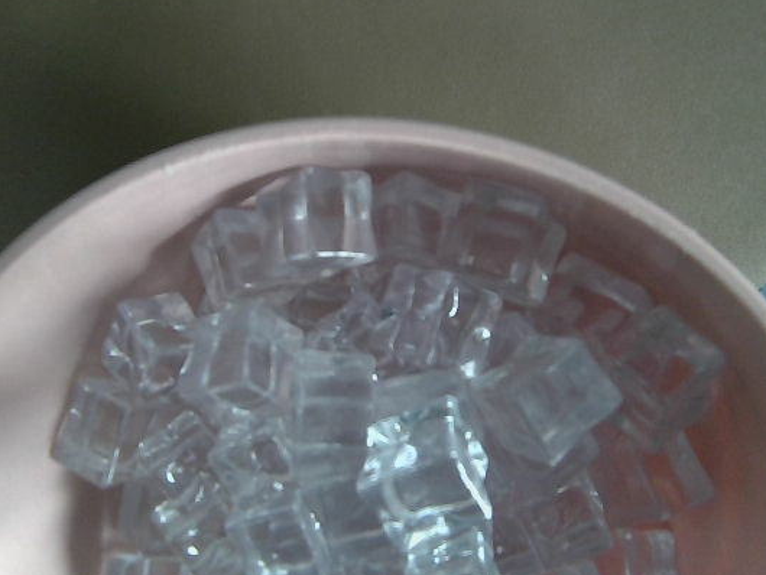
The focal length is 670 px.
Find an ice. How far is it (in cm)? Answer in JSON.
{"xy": [503, 239], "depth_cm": 15.6}
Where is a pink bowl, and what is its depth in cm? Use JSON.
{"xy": [12, 525], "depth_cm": 17.2}
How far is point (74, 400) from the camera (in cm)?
18.0
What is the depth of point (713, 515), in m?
0.17
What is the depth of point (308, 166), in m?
0.15
